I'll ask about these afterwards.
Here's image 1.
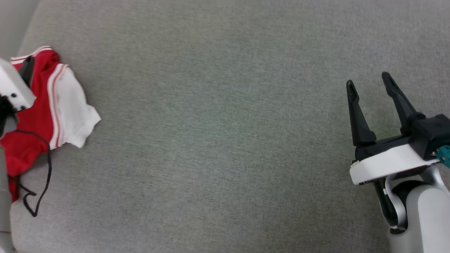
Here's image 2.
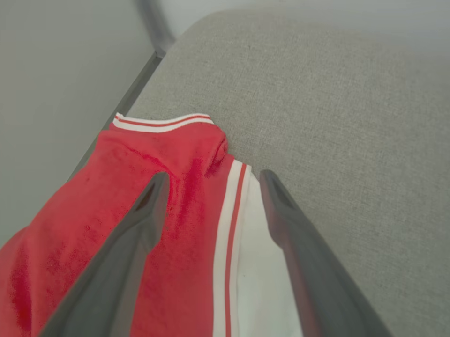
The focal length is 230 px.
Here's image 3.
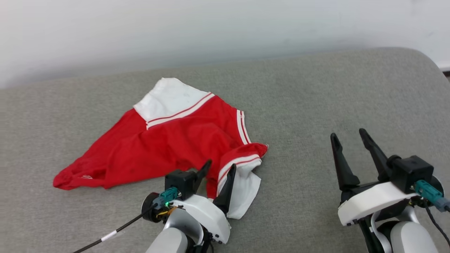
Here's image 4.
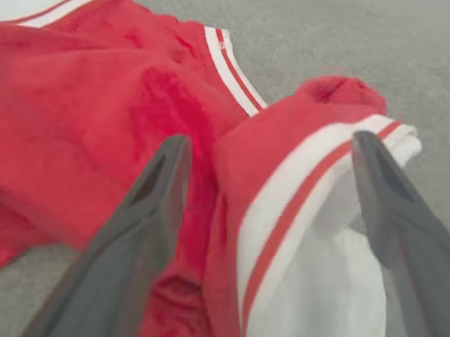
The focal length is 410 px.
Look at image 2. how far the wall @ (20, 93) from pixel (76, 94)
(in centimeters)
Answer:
10.7 cm
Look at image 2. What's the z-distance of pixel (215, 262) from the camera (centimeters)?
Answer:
16.8 cm
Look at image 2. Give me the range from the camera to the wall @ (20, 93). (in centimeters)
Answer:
34.7 cm
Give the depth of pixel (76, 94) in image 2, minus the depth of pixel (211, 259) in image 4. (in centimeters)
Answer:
29.5 cm
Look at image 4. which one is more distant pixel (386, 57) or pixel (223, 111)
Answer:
Pixel (386, 57)
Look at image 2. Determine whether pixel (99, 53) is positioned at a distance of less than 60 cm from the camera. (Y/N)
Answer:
Y
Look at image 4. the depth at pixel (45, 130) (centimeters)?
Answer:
15.1 cm
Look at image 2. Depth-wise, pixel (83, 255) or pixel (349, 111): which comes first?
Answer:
Pixel (83, 255)
